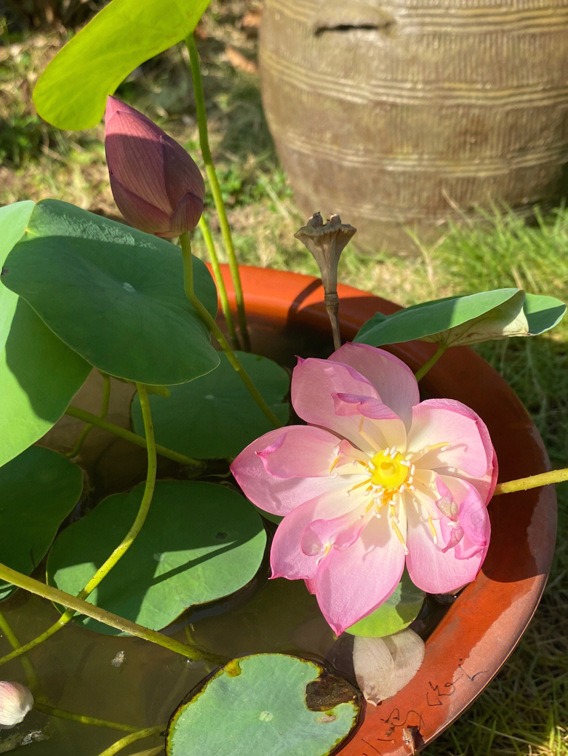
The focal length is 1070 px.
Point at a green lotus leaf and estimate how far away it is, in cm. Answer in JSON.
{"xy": [162, 552], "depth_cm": 82.5}
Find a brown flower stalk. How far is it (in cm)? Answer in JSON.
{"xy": [327, 258], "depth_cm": 78.0}
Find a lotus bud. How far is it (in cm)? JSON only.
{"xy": [151, 174], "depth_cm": 69.4}
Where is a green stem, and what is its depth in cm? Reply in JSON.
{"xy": [217, 188], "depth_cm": 85.7}
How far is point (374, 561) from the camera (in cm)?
70.2
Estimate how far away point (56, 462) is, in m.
0.875
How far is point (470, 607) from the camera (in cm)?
76.5
